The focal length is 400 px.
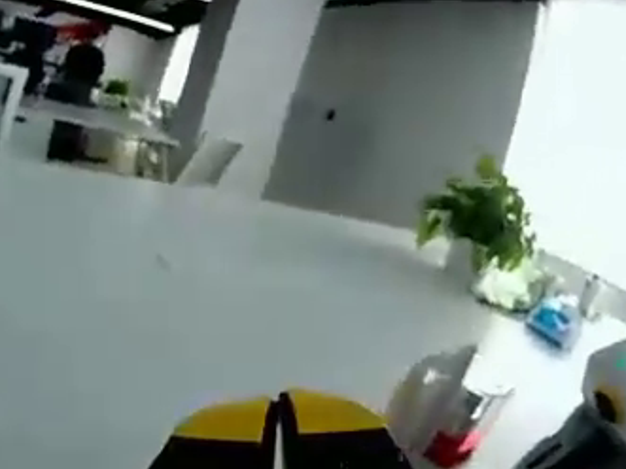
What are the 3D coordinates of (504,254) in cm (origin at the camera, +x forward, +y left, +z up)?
(106.8, -55.4, -6.2)

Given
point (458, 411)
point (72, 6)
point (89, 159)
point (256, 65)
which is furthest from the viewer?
point (72, 6)

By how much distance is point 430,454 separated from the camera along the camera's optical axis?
0.173 metres

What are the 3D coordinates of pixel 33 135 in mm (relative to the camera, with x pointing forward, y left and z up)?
(1787, 1542, 543)

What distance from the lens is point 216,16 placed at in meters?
2.869

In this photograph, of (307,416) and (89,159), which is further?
(89,159)

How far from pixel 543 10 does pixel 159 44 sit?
14.686 feet

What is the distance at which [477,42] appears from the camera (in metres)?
2.735

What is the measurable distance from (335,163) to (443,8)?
1.749 metres

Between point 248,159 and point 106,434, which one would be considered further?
point 248,159

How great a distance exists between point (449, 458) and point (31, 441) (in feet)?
0.854

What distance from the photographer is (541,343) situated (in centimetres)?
81.0

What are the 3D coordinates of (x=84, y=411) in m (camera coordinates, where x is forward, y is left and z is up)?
(0.251, 0.170, -0.141)

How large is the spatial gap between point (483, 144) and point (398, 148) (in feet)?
2.476

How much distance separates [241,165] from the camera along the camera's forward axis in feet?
10.117

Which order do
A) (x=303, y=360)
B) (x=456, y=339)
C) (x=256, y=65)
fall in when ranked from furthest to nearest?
1. (x=256, y=65)
2. (x=456, y=339)
3. (x=303, y=360)

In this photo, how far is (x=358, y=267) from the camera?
3.092 feet

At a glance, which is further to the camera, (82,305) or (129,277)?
(129,277)

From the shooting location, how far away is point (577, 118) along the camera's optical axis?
2.103 metres

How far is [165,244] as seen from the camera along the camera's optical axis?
0.651m

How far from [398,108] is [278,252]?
2.727 meters

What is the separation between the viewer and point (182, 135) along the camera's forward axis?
9.637 ft

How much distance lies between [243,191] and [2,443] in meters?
3.057
